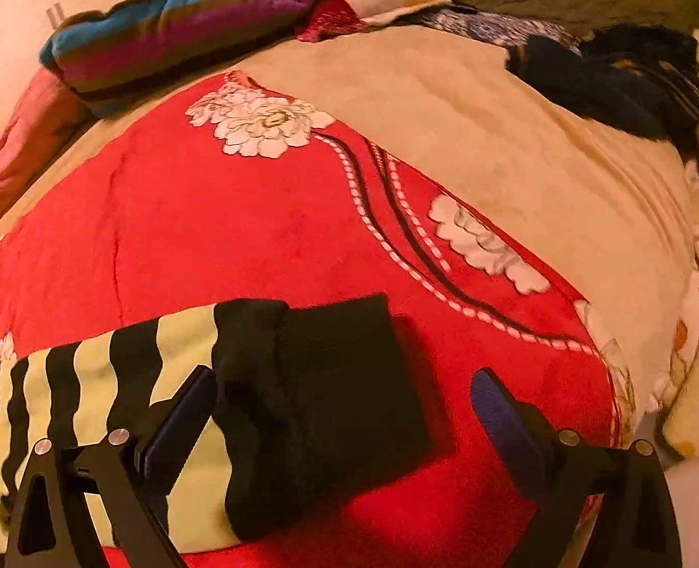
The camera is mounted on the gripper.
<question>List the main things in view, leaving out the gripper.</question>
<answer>Striped fabric item, floral blanket, tan cover, striped pillow, dark cloth</answer>
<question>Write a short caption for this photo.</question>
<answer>Gripper reaching toward striped fabric</answer>
<question>How far is point (322,465) away from point (221,94) (inches)? Roughly is fine. Format: JSON</question>
<answer>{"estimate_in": 16}</answer>
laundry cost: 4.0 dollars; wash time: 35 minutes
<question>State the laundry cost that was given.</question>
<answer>The laundry cost is 4.0 dollars.</answer>
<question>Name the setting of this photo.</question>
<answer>On top of a bed</answer>
